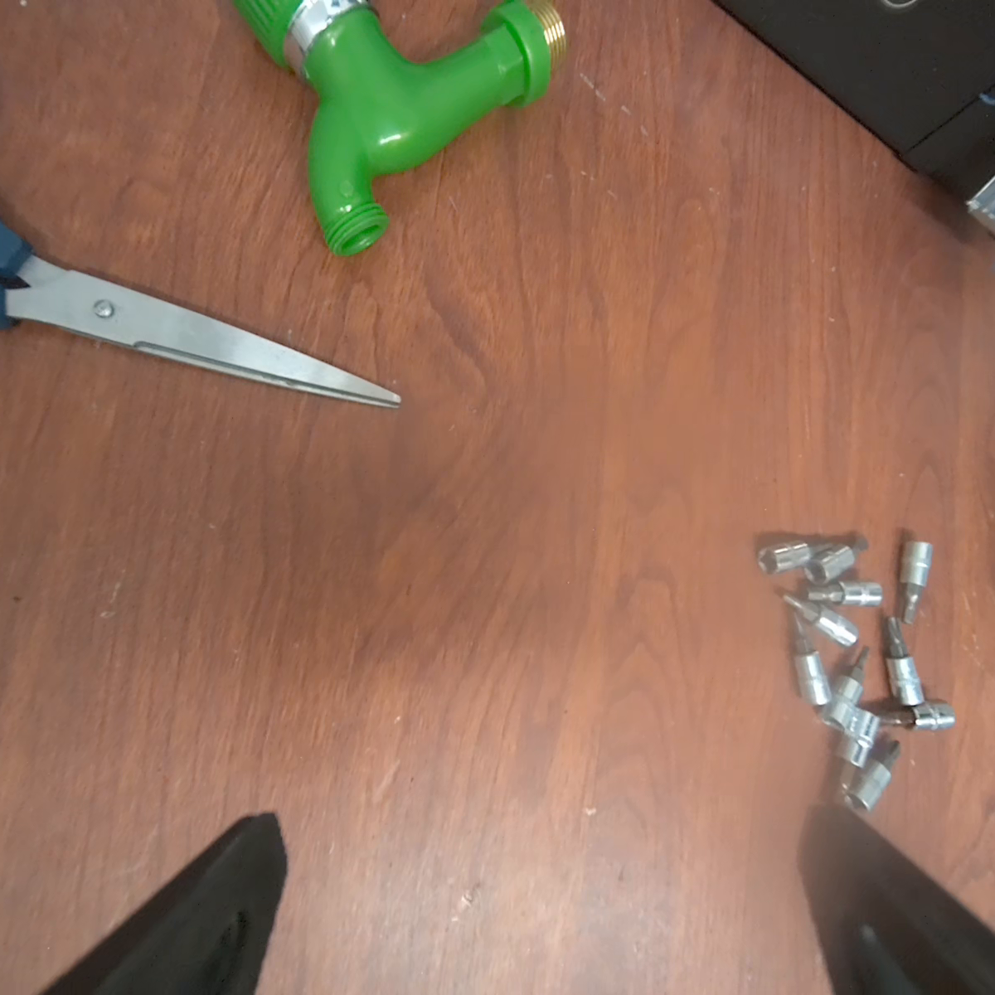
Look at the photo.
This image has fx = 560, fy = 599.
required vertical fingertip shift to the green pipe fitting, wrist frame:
Up 11 cm
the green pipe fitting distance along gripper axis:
14 cm
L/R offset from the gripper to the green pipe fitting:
Left 4 cm
